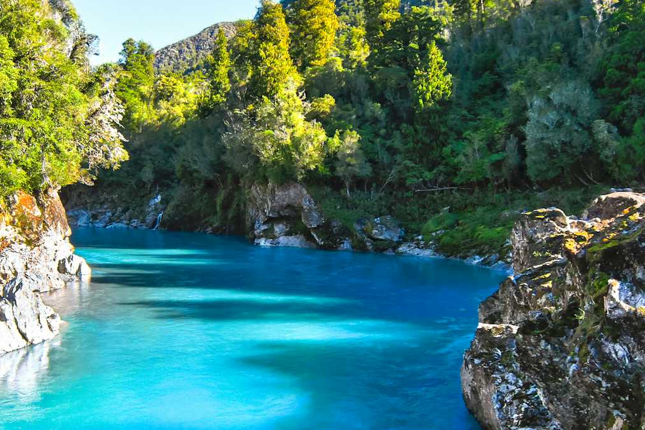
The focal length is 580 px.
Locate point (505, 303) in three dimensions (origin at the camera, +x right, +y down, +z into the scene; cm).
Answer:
(422, 209, 1388)

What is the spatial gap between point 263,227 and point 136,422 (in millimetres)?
37621

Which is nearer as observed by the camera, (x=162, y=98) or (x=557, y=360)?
(x=557, y=360)

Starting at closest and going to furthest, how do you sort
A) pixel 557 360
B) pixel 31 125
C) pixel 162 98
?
1. pixel 557 360
2. pixel 31 125
3. pixel 162 98

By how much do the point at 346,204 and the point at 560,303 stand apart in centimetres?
3828

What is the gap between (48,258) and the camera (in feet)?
89.7

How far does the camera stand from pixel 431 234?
42.9m

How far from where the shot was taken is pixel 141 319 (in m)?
22.1

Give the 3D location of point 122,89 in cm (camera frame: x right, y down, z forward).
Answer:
(-2450, -1519, 6974)

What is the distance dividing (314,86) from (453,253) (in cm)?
2501

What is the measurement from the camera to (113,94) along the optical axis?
1387 inches

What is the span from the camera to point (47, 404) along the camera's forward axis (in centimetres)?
1338

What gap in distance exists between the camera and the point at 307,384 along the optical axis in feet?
50.5

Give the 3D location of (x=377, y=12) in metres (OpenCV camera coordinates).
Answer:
(5.35, -20.57, 60.57)

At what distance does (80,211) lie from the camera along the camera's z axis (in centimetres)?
6867

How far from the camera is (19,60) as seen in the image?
2679cm

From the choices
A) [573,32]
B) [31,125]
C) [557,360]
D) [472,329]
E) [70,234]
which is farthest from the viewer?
[573,32]

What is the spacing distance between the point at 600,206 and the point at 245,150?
128 ft

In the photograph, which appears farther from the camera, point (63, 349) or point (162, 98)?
point (162, 98)

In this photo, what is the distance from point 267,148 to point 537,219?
33124 millimetres

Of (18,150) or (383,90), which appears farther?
(383,90)

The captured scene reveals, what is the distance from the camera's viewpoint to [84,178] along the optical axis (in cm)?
3255

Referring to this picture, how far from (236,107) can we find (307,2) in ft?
48.9
